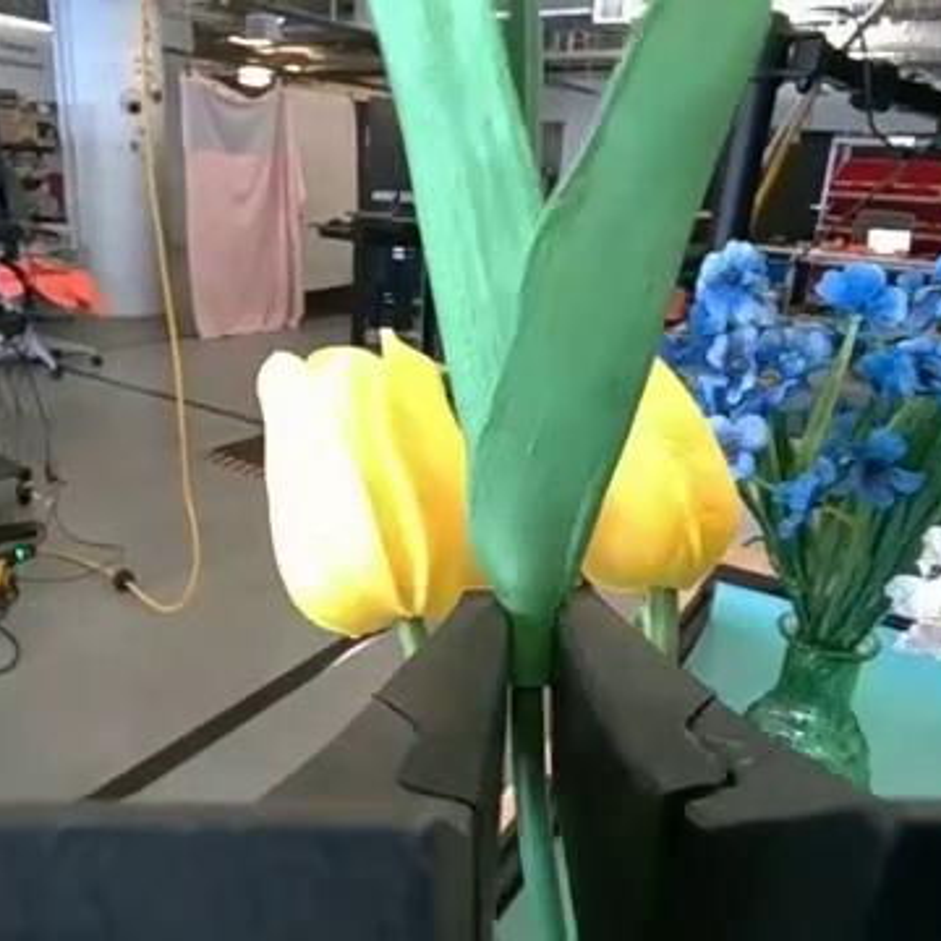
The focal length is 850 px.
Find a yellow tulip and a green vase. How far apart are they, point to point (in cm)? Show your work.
Yellow tulip: pixel (367, 461), depth ≈ 12.5 cm
Green vase: pixel (803, 714), depth ≈ 44.2 cm
Offset across the image ≈ 23.7 cm
Depth offset = 44.2 − 12.5 = 31.7 cm
Distance = √(offset across the image² + depth offset²) = √(23.7² + 31.7²) = 39.6 cm
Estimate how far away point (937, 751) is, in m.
0.55
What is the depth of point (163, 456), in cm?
360.3
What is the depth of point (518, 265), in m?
0.09
